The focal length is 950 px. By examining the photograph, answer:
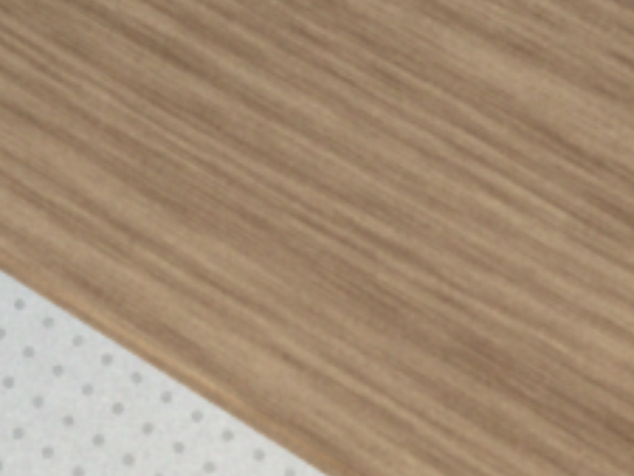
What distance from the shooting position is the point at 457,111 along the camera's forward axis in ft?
1.025

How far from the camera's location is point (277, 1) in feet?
1.022

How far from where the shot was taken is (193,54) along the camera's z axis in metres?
0.301

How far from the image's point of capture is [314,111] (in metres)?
0.304

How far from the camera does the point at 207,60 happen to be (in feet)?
0.990

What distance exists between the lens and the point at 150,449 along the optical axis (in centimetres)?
108.7
